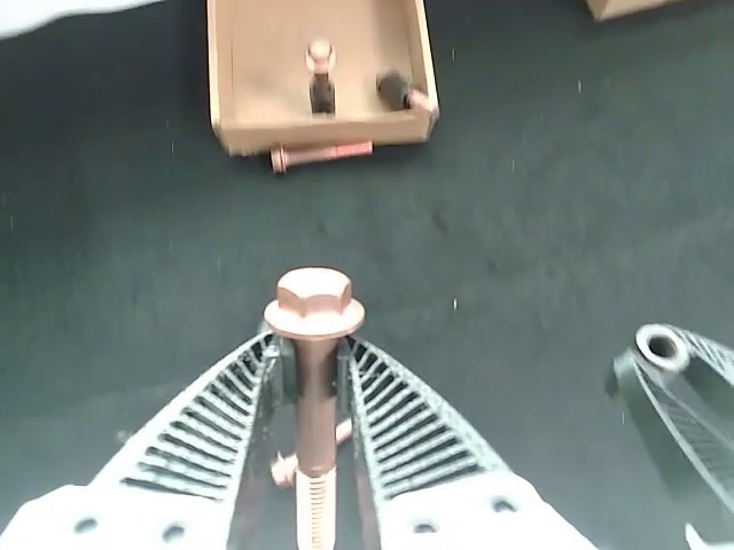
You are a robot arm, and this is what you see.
### How far does the bolt located at <313, 304> lie from the point of view of this shot, in cm? Just the number.
12.2

### How far does point <340, 264> lie from the point of view of this shot, in cm? Just the number.
40.4

### How far does point <273, 501> lie from the point of view of this shot, in cm? Just the number.
33.7

### How far does point <431, 454> lie from the point of view of this shot, in cm? Just the number.
9.2

### How far does point <392, 350> lie from the point of view of this shot, in cm? Just the number.
37.1

### How far does point <684, 92> lie from the point of view of this shot, in cm? Just the number.
44.7

### Tell me the distance from the viewpoint to point <114, 350>. Use cm. Just the number.
39.0

